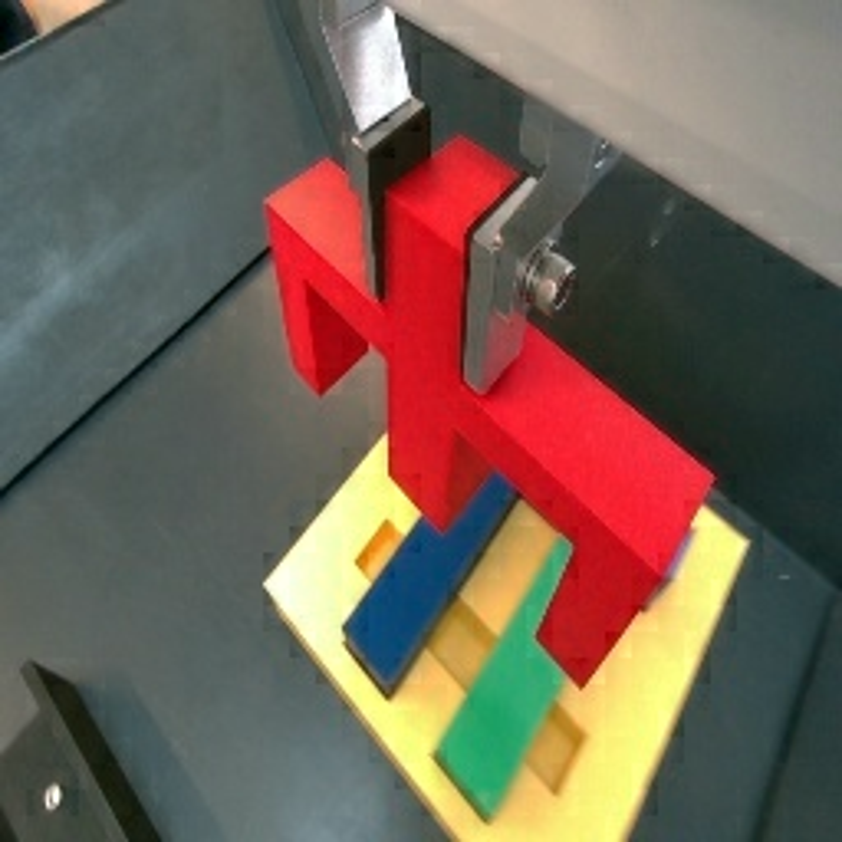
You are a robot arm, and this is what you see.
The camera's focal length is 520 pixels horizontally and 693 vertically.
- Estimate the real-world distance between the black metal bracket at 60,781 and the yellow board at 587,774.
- Best guess: 32.8 cm.
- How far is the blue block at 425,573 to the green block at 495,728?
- Just about 7.4 cm.
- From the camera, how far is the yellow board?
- That's 28.7 cm.
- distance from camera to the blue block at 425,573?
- Roughly 30.8 cm.
